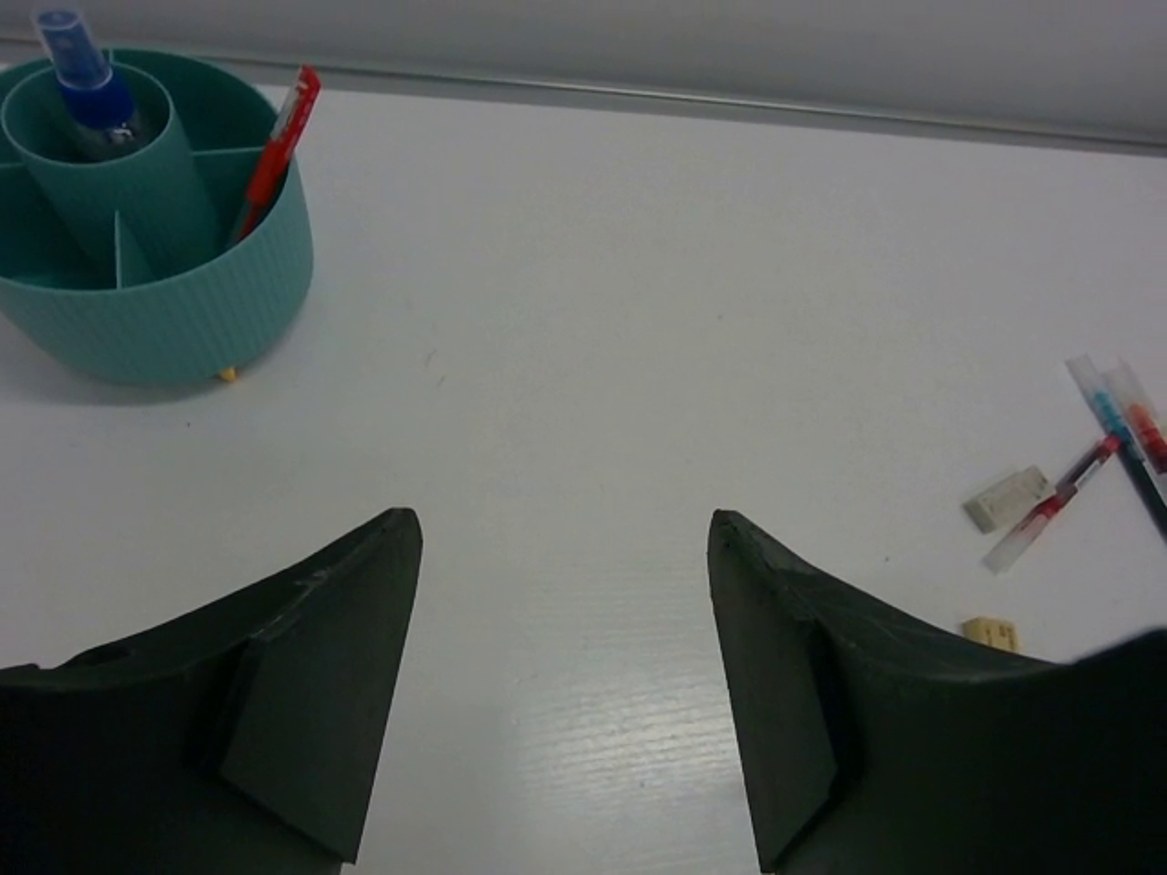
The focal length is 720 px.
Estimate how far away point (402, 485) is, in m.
0.365
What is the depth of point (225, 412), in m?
0.367
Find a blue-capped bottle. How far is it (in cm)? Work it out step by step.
Pixel: (99, 101)
Opposite edges: (60, 94), (110, 67)
Size in pixels = √((110 - 60)² + (94 - 67)²) = 57 px
Actual size ≈ 2.2 cm
Distance from the camera = focal length × actual size / size in pixels = 720 × 2.2 / 57 = 27.8 cm
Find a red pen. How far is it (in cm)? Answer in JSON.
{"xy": [298, 104], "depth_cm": 31.7}
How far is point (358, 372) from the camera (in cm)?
39.0
